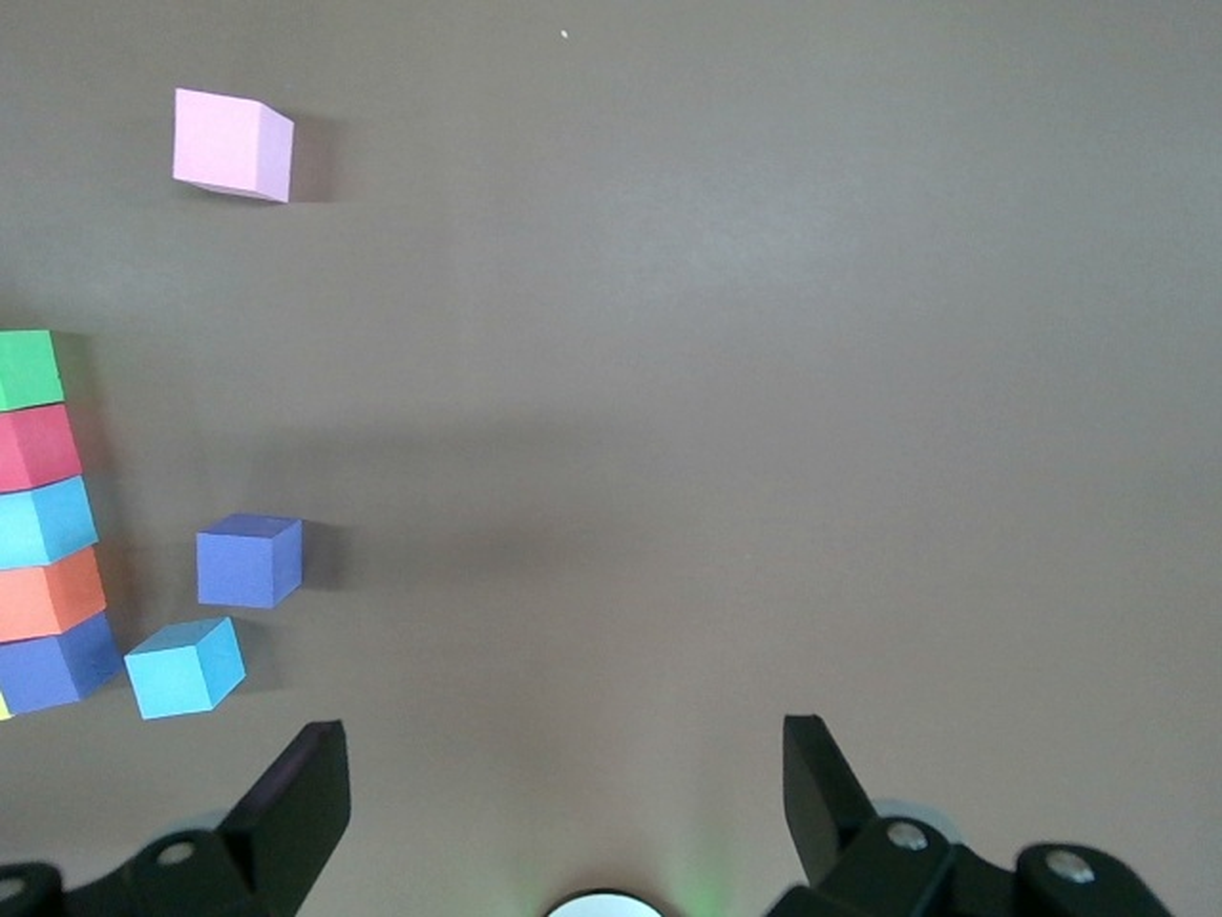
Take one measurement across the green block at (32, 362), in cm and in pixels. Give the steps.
Physical size ≈ 6.1 cm
Opposite edges: (32, 331), (32, 405)
Size in the image = 405 − 331 = 74 px
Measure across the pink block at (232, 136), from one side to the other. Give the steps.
Physical size ≈ 6.5 cm
Opposite edges: (224, 191), (239, 98)
Size in the image = √((239 − 224)² + (191 − 98)²) = 94 px
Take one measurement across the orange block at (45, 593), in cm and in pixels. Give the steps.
Physical size ≈ 5.8 cm
Opposite edges: (38, 565), (57, 633)
Size in the image = √((57 − 38)² + (633 − 565)²) = 71 px
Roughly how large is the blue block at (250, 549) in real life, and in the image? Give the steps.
Physical size ≈ 7.9 cm
Opposite edges: (250, 514), (250, 606)
Size in the image = 606 − 514 = 92 px
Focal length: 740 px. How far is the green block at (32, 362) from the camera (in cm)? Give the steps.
Distance = focal length × physical size / size in the image = 740 × 6.1 / 74 = 61.0 cm
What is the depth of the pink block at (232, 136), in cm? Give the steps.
Distance = focal length × physical size / size in the image = 740 × 6.5 / 94 = 51.2 cm
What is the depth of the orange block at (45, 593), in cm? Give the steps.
Distance = focal length × physical size / size in the image = 740 × 5.8 / 71 = 60.5 cm
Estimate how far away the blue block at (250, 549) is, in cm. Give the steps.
Distance = focal length × physical size / size in the image = 740 × 7.9 / 92 = 63.5 cm
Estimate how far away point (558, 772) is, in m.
0.70
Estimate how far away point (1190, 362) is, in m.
0.62
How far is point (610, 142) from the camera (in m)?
0.59
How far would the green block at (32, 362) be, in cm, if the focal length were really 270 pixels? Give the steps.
Distance = focal length × physical size / size in the image = 270 × 6.1 / 74 = 22.3 cm
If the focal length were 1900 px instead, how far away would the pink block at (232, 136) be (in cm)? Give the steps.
Distance = focal length × physical size / size in the image = 1900 × 6.5 / 94 = 131.4 cm
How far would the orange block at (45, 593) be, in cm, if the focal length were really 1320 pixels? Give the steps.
Distance = focal length × physical size / size in the image = 1320 × 5.8 / 71 = 107.8 cm
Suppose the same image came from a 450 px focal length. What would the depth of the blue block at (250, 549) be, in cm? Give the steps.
Distance = focal length × physical size / size in the image = 450 × 7.9 / 92 = 38.6 cm
